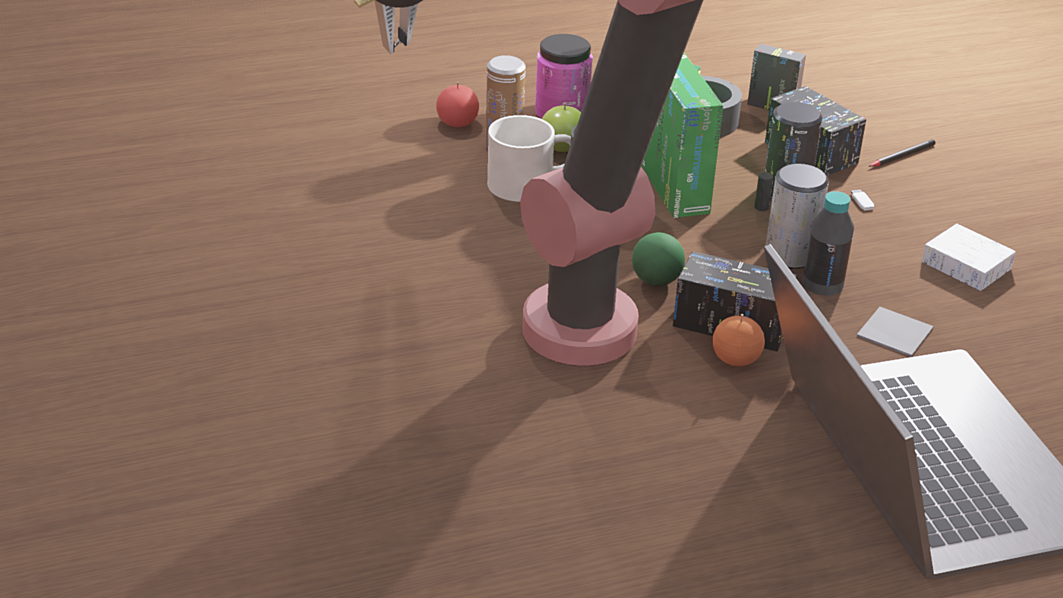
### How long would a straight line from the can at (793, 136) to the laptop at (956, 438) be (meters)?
0.5 metres

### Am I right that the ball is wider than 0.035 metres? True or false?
True

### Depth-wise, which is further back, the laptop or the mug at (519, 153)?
The mug

